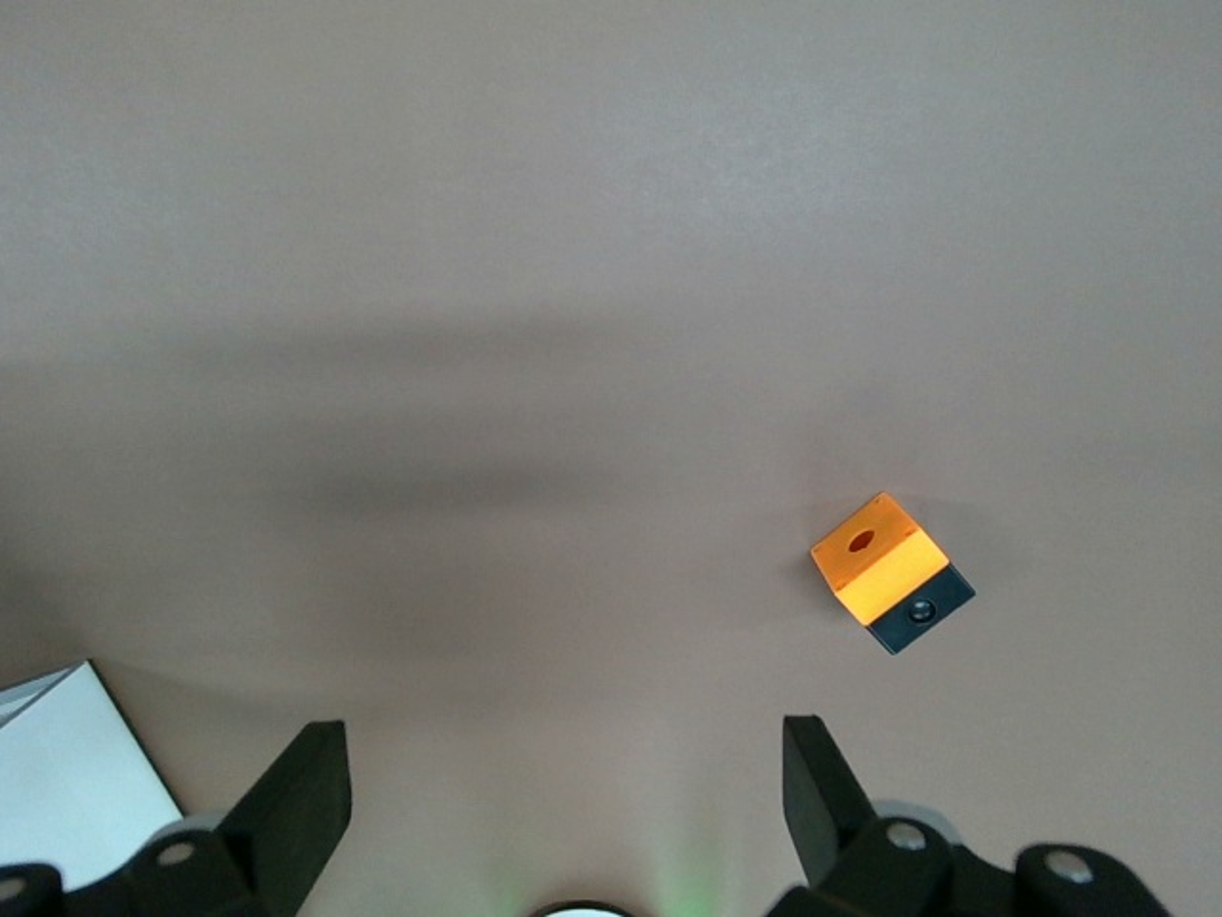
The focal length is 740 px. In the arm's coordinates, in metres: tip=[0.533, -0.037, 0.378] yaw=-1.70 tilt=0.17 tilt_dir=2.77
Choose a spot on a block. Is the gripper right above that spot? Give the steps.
Block: pixel (881, 562)
Where the gripper would land: (616, 397)
Error right in the picture: about 0.175 m
Error up in the picture: about -0.098 m
Picture right, in the arm's axes = (cos(yaw), sin(yaw)) = (cos(-1.70), sin(-1.70)) = (-0.129, -0.992)
Picture up, in the arm's axes = (-sin(yaw), cos(yaw)) = (0.992, -0.129)
Move = error right * picture right + error up * picture up = 0.175 * (-0.129, -0.992) + (-0.098) * (0.992, -0.129) = (-0.120, -0.161) m
New position = tip + move = (0.533, -0.037) + (-0.120, -0.161) = (0.413, -0.198) m
Distance to move = sqrt((-0.120)^2 + (-0.161)^2) = 0.201 m
Lined up (within 0.02 m)? 0.201 >= 0.02, so no
